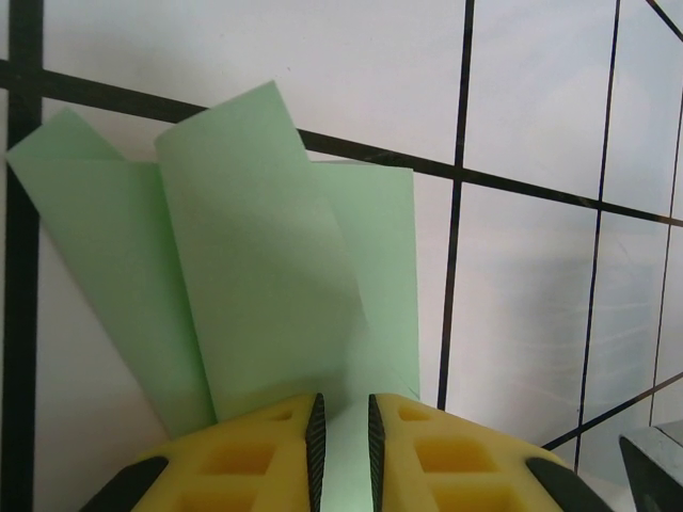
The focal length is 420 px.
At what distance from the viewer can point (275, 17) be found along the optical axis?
8.3cm

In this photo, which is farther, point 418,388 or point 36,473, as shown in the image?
point 418,388

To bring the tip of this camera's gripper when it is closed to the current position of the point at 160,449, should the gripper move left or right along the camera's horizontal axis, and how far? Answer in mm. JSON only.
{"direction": "left", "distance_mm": 30}

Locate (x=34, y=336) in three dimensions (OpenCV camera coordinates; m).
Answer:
(-0.046, 0.012, 0.063)

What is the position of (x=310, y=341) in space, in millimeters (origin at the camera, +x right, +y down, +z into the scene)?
(-6, 18, 93)

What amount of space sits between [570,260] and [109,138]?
166 mm

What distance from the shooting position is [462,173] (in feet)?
0.400

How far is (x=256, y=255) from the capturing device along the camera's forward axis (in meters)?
0.083

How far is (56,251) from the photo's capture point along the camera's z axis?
64 mm

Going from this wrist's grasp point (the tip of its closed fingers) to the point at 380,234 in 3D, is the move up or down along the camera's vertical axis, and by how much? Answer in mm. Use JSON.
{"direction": "up", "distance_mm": 40}

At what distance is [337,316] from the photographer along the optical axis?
3.81 inches

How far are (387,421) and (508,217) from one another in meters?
0.089

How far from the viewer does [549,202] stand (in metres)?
0.154

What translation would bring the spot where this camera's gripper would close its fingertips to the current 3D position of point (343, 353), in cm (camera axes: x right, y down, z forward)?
(-0.1, -1.2, 0.5)

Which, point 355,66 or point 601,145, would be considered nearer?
point 355,66

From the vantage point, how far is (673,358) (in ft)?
0.880

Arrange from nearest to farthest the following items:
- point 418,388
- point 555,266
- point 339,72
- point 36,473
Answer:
point 36,473
point 339,72
point 418,388
point 555,266

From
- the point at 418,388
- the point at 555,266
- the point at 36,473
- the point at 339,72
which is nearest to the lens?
the point at 36,473

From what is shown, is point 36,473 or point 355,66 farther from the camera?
point 355,66

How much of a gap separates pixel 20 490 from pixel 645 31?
0.900 ft

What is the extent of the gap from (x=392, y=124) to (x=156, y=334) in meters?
0.071

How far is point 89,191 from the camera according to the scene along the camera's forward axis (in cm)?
6.5

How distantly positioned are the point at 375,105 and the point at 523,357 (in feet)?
0.348

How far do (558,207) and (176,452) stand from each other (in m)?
0.152

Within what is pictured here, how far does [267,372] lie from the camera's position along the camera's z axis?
8.7cm

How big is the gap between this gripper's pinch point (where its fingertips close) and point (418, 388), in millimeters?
32

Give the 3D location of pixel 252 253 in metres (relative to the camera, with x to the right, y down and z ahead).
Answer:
(-0.017, -0.001, 0.083)
